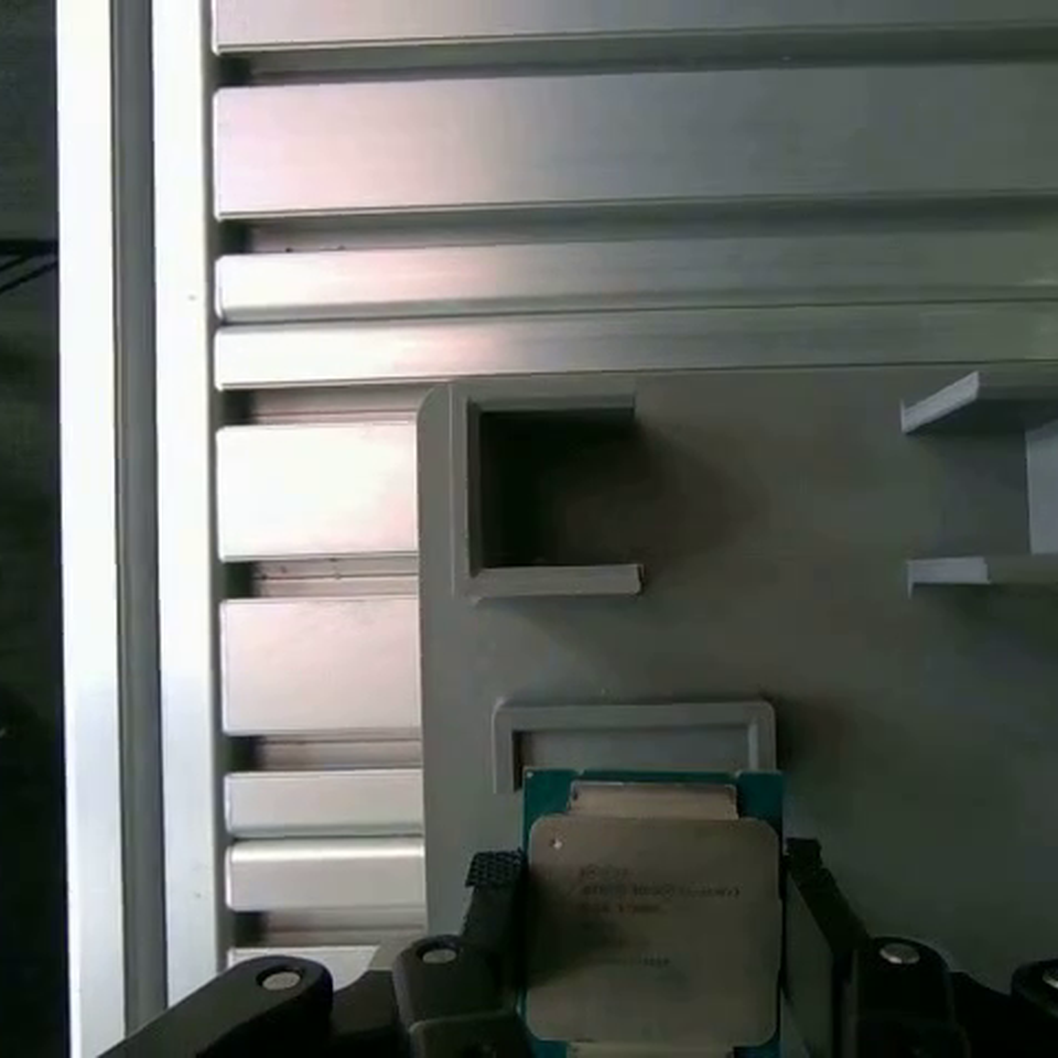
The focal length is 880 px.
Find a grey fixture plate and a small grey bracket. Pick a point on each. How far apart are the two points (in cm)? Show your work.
Grey fixture plate: at (774, 501), depth ≈ 19.4 cm
Small grey bracket: at (677, 737), depth ≈ 18.2 cm
Gap across the image ≈ 5.4 cm
Depth gap = 19.4 - 18.2 = 1.2 cm
Straight-line distance = √(gap across the image² + depth gap²) = √(5.4² + 1.2²) = 5.5 cm
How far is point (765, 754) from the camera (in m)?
0.184
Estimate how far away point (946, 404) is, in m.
0.170
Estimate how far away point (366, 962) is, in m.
0.196
